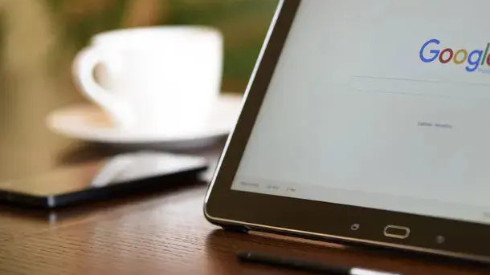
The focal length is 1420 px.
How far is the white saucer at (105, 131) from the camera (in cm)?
107.3
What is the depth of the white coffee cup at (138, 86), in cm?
108.1
